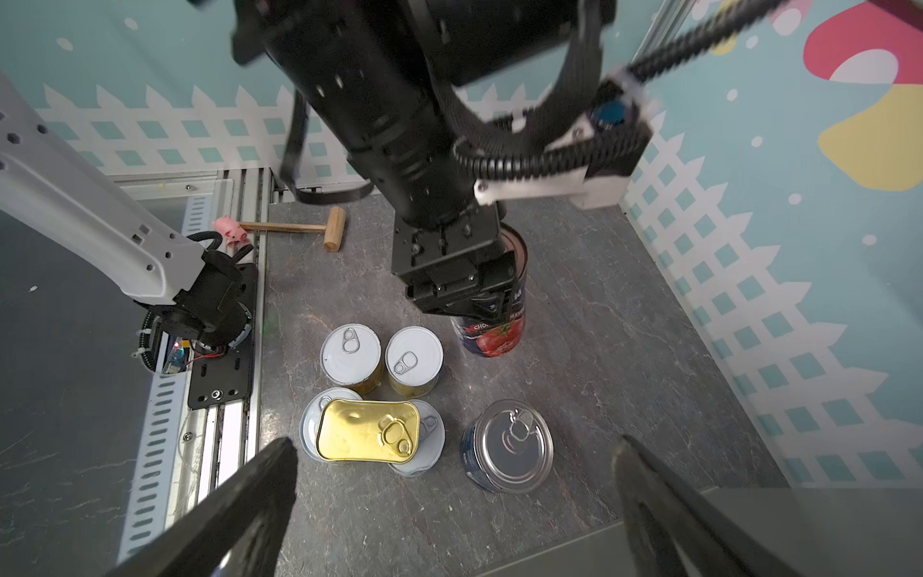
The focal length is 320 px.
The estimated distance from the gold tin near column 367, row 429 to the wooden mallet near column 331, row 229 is 33.1 centimeters.
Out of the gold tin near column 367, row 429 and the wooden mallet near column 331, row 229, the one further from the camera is the wooden mallet.
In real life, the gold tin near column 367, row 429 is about 10.0 centimeters long.
